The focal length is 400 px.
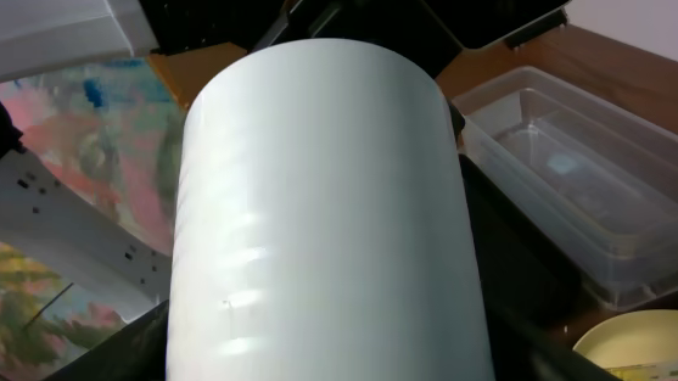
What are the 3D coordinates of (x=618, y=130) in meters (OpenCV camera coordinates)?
(0.317, -0.068, 0.459)

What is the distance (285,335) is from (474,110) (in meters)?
0.575

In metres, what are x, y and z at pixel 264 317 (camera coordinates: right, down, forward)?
(-0.012, 0.021, 0.064)

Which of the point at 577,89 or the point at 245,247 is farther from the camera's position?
the point at 577,89

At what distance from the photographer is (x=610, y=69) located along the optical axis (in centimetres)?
65.5

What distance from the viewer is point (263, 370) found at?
6.1 centimetres

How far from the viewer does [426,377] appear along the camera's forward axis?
63 mm

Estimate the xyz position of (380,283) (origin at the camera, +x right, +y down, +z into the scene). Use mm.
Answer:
(7, 15, 66)

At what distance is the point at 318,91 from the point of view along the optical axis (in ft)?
0.258

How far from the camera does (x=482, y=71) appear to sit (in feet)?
2.581

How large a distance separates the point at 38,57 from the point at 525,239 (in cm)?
48.7

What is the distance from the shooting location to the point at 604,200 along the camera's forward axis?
1.554ft

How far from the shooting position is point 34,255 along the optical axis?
0.325 m

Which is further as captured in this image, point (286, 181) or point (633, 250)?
point (633, 250)

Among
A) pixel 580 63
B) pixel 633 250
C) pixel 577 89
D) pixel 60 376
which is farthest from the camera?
pixel 580 63

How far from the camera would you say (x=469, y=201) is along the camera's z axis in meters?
0.560

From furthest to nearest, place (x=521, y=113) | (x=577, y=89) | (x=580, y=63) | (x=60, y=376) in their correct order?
(x=580, y=63)
(x=521, y=113)
(x=577, y=89)
(x=60, y=376)

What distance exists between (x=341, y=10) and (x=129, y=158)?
112.9cm

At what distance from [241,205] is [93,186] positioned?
47.51 inches

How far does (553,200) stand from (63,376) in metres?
0.429

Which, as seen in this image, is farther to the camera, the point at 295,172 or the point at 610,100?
the point at 610,100

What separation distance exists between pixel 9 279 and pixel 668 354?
1510 millimetres

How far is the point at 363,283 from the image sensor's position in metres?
0.066
